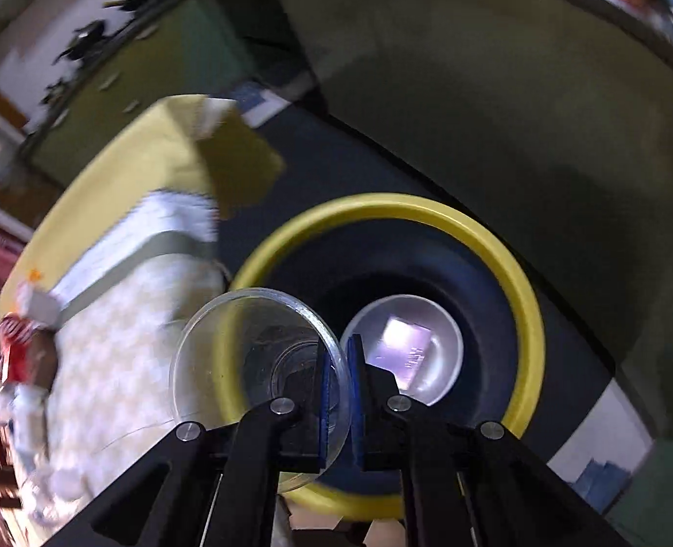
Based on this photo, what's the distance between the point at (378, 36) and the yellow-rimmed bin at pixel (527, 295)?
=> 0.628 m
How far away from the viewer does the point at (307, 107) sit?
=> 1.251 m
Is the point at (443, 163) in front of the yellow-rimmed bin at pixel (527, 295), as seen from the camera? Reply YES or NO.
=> NO
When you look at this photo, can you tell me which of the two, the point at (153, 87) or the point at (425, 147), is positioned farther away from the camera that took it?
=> the point at (153, 87)
